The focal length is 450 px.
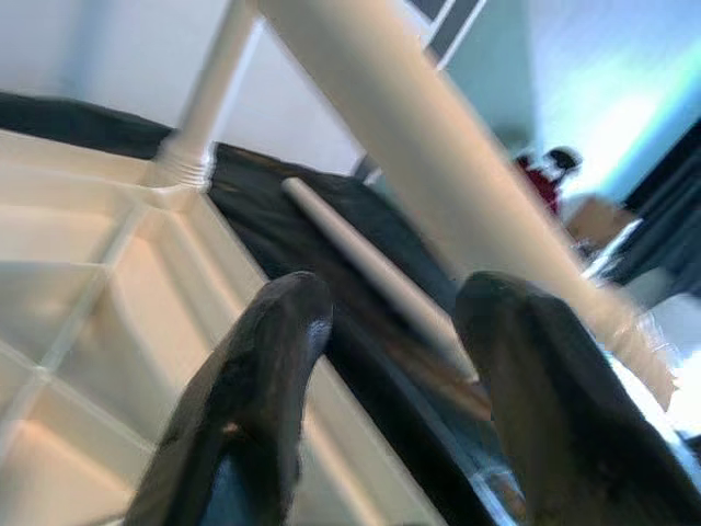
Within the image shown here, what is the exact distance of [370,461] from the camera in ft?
0.953

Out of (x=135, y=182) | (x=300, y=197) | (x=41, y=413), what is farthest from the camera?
(x=300, y=197)

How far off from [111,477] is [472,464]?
26.7 centimetres

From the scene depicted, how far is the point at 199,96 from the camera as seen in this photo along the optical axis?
403 millimetres

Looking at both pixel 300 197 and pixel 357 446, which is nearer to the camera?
pixel 357 446

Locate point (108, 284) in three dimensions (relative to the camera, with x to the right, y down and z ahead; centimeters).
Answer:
(-16.6, 1.4, 29.7)

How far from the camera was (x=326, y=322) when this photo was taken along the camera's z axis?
9.8 cm

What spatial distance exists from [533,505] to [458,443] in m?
0.325

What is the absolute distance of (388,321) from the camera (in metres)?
0.504

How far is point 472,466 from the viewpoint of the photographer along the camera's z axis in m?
0.359

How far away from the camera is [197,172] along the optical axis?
1.342 ft

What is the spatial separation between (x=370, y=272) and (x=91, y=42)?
0.398 m

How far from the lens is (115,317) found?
282 millimetres

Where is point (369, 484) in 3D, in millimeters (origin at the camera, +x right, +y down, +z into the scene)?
(8, 141, 282)

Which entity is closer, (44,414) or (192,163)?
(44,414)

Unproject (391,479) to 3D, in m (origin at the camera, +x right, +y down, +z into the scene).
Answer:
(0.022, 0.139, 0.286)

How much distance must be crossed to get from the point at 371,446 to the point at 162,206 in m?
0.269

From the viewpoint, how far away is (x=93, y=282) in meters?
0.288

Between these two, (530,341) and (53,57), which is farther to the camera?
(53,57)

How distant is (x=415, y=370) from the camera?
1.453 feet

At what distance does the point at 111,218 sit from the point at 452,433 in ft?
1.097

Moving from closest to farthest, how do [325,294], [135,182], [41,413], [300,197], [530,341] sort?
[530,341], [325,294], [41,413], [135,182], [300,197]

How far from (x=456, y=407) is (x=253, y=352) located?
39.1 centimetres
